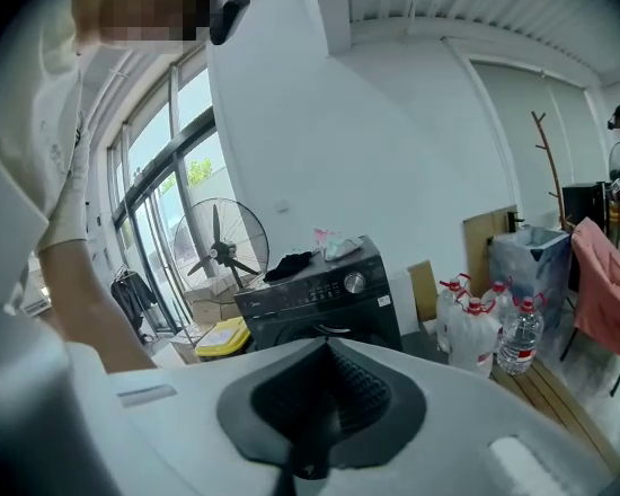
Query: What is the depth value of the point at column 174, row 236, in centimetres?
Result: Somewhere near 199.0 cm.
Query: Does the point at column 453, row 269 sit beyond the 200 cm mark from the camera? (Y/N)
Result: N
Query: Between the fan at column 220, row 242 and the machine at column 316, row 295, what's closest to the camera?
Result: That's the machine.
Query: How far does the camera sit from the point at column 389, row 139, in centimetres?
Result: 100.3 cm, roughly.
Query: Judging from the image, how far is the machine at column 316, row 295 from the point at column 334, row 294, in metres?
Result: 0.060 m
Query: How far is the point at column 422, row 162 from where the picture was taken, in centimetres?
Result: The camera is 97.7 cm from the point at column 422, row 162.
